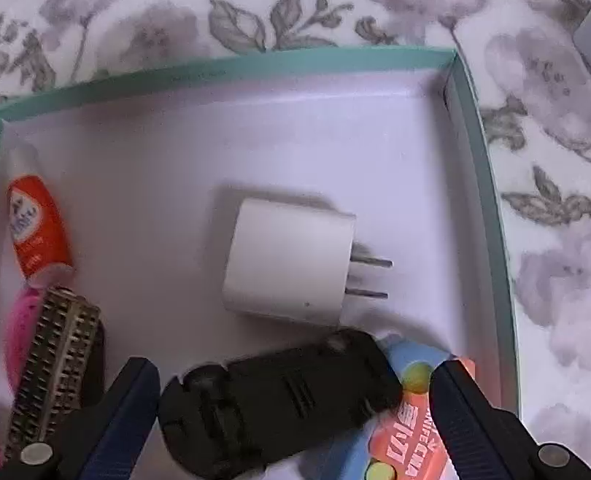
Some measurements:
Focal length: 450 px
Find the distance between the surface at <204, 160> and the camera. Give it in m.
about 0.195 m

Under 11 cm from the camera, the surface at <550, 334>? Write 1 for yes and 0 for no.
0

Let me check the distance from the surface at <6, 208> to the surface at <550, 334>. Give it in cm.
about 26.4 cm

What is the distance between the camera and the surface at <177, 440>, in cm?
about 10.6 cm

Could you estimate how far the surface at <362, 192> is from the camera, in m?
about 0.186 m

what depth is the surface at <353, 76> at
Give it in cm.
about 18.8 cm

